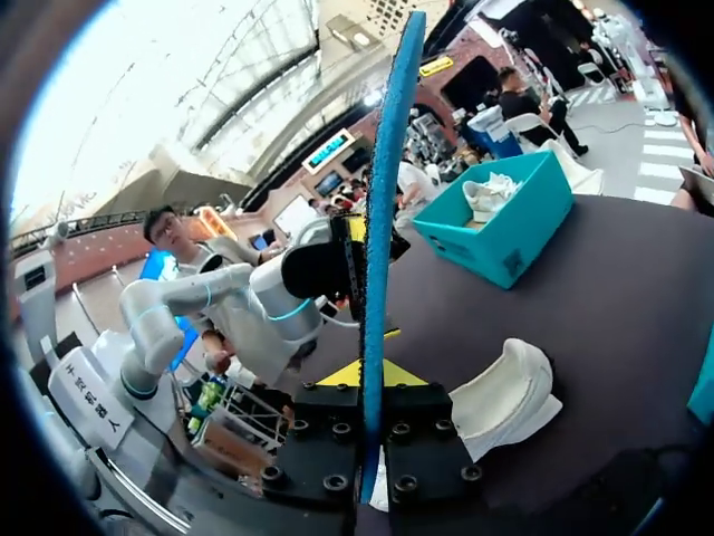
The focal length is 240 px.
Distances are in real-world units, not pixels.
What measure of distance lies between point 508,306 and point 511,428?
0.252 metres

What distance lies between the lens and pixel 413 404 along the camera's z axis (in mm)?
72

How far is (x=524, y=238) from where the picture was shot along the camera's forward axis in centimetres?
37.6

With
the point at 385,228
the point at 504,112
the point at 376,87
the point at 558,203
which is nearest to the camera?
the point at 385,228

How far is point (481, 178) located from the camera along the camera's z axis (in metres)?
0.656

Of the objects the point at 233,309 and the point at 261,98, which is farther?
the point at 261,98

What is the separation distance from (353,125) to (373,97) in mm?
1181

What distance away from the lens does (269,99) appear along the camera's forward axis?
14.925ft

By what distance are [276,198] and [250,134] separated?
7.521ft

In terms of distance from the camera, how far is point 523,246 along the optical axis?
1.249 ft

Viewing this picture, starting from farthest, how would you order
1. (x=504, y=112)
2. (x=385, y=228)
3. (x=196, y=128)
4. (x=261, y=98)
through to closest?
(x=261, y=98) → (x=196, y=128) → (x=504, y=112) → (x=385, y=228)

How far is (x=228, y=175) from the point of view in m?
5.577

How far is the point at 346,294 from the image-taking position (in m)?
0.321

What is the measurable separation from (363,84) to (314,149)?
2669 millimetres

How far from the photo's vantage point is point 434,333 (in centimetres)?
48.0

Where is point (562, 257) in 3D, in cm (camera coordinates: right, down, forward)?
(35.9, -3.3, 33.8)

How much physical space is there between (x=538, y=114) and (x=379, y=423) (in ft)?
7.658

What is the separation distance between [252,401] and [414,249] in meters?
2.048

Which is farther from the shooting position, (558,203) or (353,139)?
(353,139)

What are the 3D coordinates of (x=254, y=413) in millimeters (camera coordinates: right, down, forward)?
(-1103, 1293, 1706)

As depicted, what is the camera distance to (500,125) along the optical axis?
7.136 feet

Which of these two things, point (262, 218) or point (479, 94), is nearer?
point (479, 94)

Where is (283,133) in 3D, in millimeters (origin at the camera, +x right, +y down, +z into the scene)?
(-2701, -4268, 5797)
